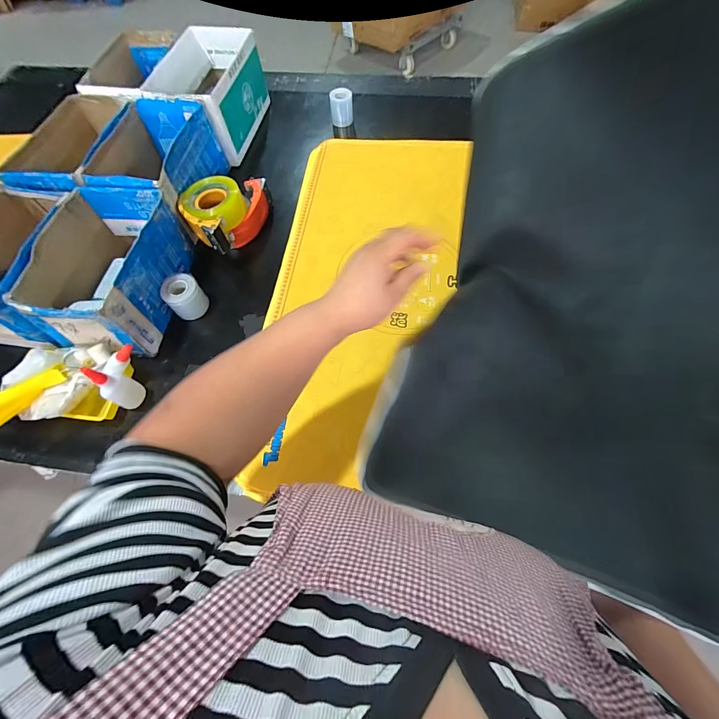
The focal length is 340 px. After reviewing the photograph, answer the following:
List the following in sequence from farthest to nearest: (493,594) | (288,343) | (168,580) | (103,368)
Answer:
1. (103,368)
2. (288,343)
3. (493,594)
4. (168,580)

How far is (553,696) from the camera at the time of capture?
18.2cm

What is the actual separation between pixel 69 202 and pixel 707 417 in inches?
41.11

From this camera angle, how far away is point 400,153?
29.11 inches

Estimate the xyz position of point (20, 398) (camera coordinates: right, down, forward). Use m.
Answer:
(-0.564, 0.065, 0.567)

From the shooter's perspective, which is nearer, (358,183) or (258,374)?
(258,374)

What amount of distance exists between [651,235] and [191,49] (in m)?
1.13

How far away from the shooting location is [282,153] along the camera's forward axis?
37.70 inches

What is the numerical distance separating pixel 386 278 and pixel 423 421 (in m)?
0.19

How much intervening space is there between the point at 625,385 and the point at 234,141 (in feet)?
3.19

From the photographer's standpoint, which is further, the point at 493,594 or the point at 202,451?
the point at 202,451

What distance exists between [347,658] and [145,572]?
4.94 inches

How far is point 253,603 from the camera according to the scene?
18.2cm

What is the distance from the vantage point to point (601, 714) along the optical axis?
17.7 cm

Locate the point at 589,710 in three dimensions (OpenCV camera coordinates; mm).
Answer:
(120, 184, 178)

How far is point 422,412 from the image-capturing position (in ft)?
1.43

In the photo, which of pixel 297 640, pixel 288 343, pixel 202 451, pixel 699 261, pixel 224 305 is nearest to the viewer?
pixel 297 640

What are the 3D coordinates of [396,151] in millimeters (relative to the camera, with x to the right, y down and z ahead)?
(80, -455, 745)

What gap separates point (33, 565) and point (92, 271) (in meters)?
0.68

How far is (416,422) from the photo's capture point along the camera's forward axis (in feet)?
1.43

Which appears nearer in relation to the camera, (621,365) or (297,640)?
(297,640)

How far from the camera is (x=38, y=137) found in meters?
0.72

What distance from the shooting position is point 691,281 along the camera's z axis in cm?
44.6
